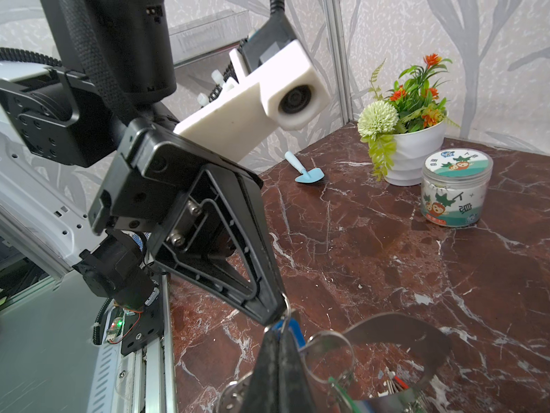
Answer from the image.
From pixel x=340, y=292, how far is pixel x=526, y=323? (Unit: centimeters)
Around 19.9 cm.
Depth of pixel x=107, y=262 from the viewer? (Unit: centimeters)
Looks like 36.8 cm.
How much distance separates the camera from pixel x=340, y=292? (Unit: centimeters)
Its depth is about 34.7 cm.
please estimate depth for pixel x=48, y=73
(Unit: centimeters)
Depth: 19.0 cm.
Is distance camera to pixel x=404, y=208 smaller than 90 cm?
Yes
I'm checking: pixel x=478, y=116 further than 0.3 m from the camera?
Yes
